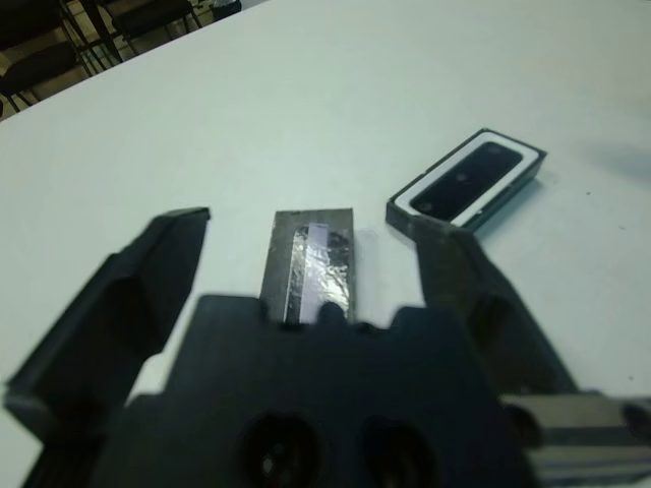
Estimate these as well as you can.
The segment joining point [107, 143] and the lid seen at [312, 266] has a length of thirty-two centimetres.
Along the camera's viewing axis, the lid seen at [312, 266] is eighteen centimetres out.
The range from the camera to point [149, 320] is eight centimetres.
Between point [107, 143] and point [386, 104], the lens is nearest to point [386, 104].
Taking depth into account, point [466, 22] and point [386, 104] are twenty centimetres apart.
The camera depth at point [610, 21] is thirty-three centimetres.
Depth comparison of point [395, 303] and point [254, 81]: the farther is point [254, 81].
The distance between the lens and point [466, 22] is thirty-eight centimetres.
